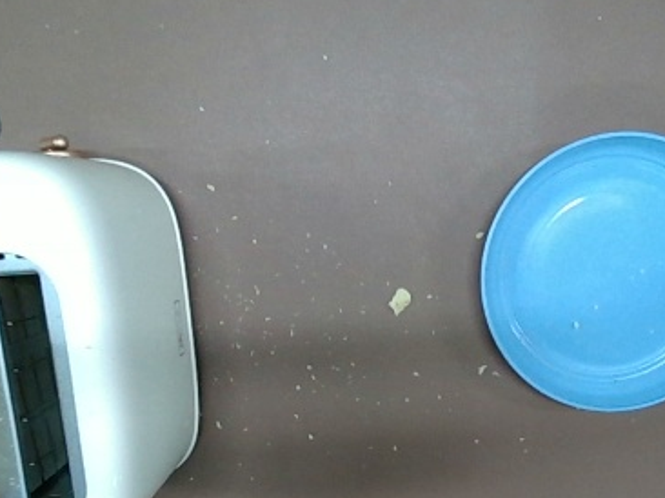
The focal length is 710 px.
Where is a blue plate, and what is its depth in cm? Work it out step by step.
Position in the image: (620, 260)
Edge pixels: (619, 133), (619, 409)
Apparent size = 409 − 133 = 276 px
Real size ≈ 19.9 cm
Distance = focal length × real size ÷ apparent size = 710 × 19.9 ÷ 276 = 51.2 cm
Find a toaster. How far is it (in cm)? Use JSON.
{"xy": [59, 242], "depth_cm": 34.9}
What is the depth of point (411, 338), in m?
0.528
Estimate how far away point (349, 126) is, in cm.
49.9
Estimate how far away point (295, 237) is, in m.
0.512
